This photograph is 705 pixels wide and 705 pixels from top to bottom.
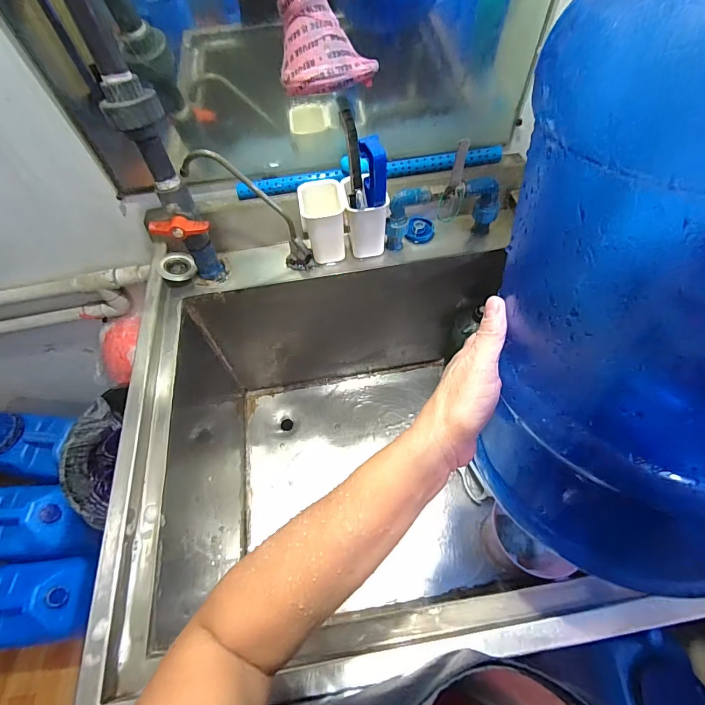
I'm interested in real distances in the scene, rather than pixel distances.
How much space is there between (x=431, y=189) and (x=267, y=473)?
67.5cm

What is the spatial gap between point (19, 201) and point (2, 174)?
5.4cm

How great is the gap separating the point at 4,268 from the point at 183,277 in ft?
1.37

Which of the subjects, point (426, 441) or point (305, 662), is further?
point (305, 662)

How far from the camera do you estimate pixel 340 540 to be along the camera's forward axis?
0.868ft

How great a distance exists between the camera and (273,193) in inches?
27.64

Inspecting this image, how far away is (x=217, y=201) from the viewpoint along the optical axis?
71.6 cm

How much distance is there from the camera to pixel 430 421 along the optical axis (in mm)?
270

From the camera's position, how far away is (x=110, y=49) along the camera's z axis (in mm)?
466

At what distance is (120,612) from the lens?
1.405ft

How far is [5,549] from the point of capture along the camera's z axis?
3.025 ft

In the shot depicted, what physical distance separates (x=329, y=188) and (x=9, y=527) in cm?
108.7

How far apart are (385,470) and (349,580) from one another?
3.23 inches

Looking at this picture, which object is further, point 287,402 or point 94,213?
point 287,402

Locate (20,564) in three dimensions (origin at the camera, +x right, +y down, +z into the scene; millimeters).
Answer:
(-777, 497, 912)

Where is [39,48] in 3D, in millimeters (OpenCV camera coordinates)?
(-1078, -1045, 1340)

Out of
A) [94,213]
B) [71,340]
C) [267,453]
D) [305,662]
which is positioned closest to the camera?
[305,662]

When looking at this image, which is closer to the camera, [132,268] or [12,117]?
[12,117]

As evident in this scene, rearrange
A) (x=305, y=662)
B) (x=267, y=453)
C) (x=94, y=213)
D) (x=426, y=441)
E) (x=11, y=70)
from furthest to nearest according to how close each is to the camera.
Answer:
(x=267, y=453) > (x=94, y=213) > (x=11, y=70) > (x=305, y=662) > (x=426, y=441)

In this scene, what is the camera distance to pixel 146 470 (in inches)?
20.51

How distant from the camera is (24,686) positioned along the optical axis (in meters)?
1.08

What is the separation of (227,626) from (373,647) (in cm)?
22.5

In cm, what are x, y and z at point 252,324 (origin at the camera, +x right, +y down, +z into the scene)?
(-26.1, -7.4, 101.7)
